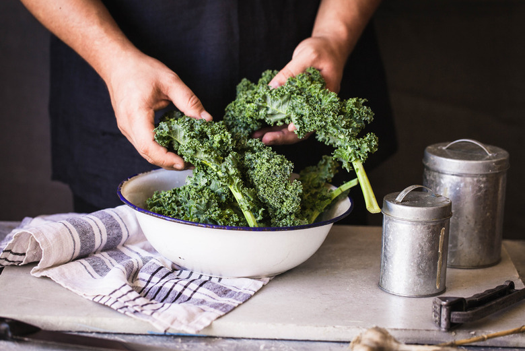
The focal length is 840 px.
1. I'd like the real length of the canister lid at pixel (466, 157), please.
11.6 cm
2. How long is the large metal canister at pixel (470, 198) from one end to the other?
17.9 cm
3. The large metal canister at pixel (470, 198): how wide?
11.2 cm
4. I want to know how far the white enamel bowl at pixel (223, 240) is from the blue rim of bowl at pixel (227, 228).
2.7 cm
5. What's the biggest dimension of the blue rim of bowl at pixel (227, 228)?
28.1 cm
